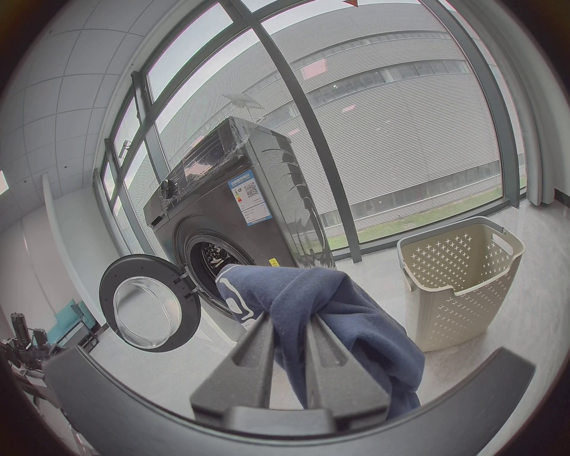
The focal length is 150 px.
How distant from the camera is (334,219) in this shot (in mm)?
1069

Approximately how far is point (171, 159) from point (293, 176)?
1.595 metres

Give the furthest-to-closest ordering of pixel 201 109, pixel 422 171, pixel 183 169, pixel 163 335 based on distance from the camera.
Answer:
pixel 201 109
pixel 422 171
pixel 163 335
pixel 183 169

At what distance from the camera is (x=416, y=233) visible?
866 mm

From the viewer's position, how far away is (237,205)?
0.337 m

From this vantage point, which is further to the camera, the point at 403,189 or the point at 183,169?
the point at 403,189

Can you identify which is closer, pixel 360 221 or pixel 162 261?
pixel 162 261

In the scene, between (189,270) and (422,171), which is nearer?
(189,270)

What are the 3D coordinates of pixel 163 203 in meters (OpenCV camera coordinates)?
(-0.405, -0.079, 0.424)

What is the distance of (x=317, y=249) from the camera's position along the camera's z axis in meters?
0.499

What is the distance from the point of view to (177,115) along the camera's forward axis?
3.630 feet

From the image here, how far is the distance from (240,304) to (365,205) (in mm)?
1079

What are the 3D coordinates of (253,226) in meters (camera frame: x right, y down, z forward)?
(-0.072, -0.001, 0.346)

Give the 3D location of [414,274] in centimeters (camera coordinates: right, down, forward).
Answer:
(48.5, 17.7, 46.3)

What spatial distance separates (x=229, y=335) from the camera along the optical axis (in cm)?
68.9

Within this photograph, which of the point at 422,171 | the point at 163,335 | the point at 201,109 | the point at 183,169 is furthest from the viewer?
the point at 201,109

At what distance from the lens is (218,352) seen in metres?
0.682

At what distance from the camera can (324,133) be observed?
2.874 feet

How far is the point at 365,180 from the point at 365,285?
25.81 inches

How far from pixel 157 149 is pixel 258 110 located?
1.252m

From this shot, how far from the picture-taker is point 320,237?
22.54 inches

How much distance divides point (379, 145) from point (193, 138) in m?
1.508

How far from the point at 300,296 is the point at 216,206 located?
347 millimetres
